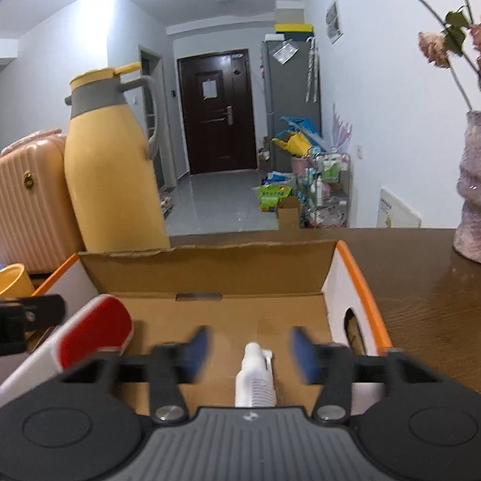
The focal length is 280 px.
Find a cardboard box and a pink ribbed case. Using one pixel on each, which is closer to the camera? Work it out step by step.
Cardboard box: at (288, 206), depth ~ 198.9 cm
Pink ribbed case: at (21, 218), depth ~ 33.0 cm
Comparison: 33.0 < 198.9
Answer: pink ribbed case
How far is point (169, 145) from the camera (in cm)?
353.0
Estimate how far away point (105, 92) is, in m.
0.279
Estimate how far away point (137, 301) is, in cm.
32.0
